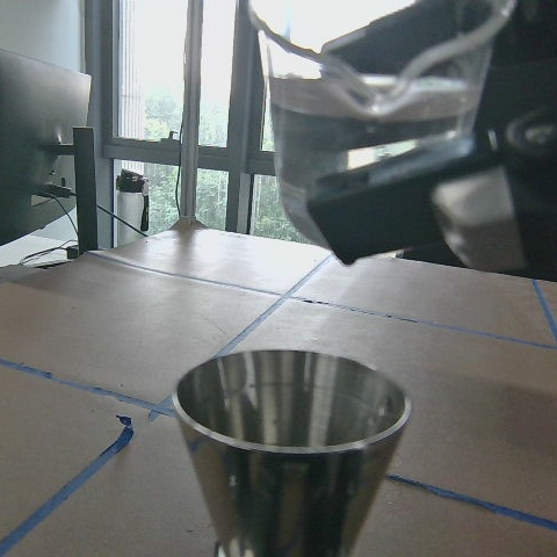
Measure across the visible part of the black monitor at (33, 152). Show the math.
Actual size ≈ 31.4 cm
Opposite edges: (33, 59), (33, 231)
Size in the image = 231 - 59 = 172 px
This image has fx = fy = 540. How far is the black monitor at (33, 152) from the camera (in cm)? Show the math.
Depth = focal length * actual size / size in the image = 540 * 31.4 / 172 = 98.6 cm
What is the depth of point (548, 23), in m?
0.151
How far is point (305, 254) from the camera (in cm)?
117.0
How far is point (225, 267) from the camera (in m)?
1.022
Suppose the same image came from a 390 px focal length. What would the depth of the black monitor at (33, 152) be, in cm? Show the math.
Depth = focal length * actual size / size in the image = 390 * 31.4 / 172 = 71.2 cm
